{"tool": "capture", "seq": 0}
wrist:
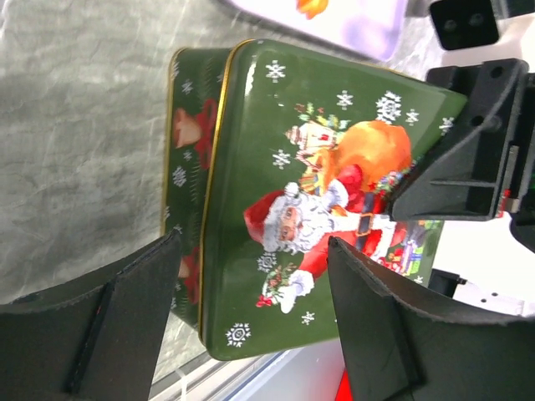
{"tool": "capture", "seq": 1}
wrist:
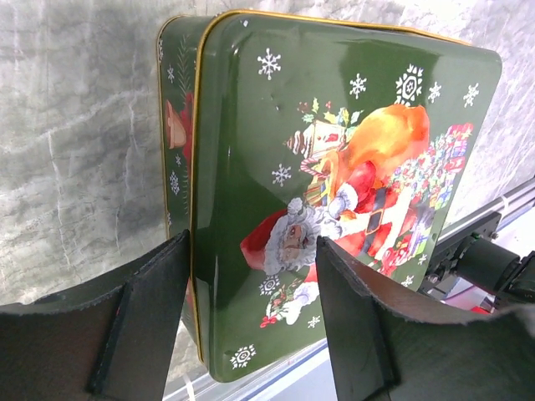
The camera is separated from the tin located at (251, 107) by ten centimetres.
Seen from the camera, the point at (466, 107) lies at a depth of seventeen centimetres.
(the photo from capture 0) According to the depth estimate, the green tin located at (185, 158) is seventeen centimetres from the camera.
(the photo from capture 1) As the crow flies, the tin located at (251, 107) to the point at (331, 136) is four centimetres.
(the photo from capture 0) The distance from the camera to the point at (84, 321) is seven centimetres.
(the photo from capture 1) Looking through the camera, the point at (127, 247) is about seventeen centimetres away.
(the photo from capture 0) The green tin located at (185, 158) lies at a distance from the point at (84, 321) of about eleven centimetres.
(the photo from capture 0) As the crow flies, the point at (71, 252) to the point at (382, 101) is eighteen centimetres.
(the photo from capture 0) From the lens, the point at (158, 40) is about seventeen centimetres away.
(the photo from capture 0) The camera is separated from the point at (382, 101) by eighteen centimetres.
